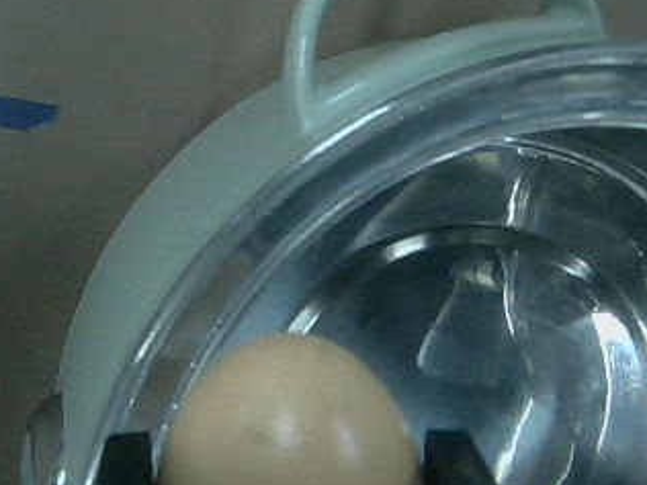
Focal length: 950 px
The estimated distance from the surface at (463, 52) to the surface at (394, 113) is 2.2 centimetres.
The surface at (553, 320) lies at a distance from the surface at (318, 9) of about 15.4 centimetres.
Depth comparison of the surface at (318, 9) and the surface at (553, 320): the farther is the surface at (553, 320).
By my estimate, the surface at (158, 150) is 31.5 centimetres from the camera.
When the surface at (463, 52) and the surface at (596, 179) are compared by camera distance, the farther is the surface at (596, 179).
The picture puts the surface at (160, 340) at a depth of 19.0 centimetres.
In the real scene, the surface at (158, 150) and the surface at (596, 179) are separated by 13.8 centimetres, point to point.
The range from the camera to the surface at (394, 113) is 19.4 centimetres.
